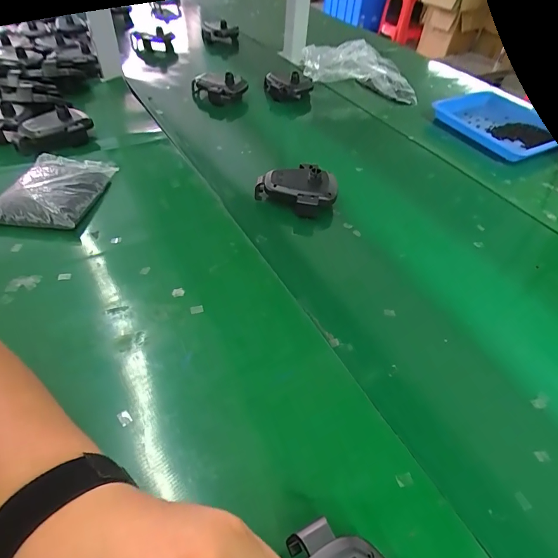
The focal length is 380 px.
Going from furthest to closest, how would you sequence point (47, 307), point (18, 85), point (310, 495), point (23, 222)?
point (18, 85), point (23, 222), point (47, 307), point (310, 495)

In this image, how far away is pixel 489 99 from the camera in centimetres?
82.2

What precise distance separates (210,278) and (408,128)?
552mm

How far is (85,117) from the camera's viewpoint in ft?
1.906

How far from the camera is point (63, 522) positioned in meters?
0.168

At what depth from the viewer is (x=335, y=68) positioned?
2.851 feet

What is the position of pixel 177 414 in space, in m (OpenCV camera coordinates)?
(-0.086, 0.116, 0.323)

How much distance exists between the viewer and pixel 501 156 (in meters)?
0.672

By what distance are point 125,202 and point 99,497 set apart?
50.7cm

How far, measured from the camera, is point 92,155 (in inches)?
23.33

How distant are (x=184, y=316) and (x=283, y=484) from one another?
186 mm

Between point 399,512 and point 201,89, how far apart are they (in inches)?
33.93

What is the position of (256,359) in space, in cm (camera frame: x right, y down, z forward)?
(-2.2, 7.7, 36.2)

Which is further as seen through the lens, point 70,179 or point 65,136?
point 65,136

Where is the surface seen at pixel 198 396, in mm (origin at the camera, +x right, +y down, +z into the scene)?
(-71, 104, 333)

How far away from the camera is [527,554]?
281mm

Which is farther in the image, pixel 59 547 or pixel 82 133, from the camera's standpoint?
pixel 82 133

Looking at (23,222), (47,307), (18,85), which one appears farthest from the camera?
(18,85)

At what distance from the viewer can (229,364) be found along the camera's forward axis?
1.174 feet

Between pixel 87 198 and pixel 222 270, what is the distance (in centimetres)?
20.2

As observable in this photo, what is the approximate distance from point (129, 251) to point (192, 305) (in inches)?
5.02

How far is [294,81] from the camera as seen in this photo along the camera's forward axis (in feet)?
2.656
